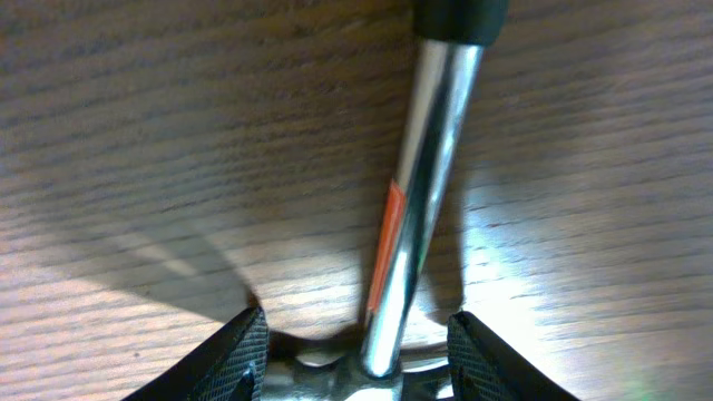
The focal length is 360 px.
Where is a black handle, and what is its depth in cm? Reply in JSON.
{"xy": [461, 21], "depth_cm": 5.2}
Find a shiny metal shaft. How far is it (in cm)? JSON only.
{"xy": [449, 60], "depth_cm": 5.6}
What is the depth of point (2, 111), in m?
0.064
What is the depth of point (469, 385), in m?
0.078
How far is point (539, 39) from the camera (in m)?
0.060
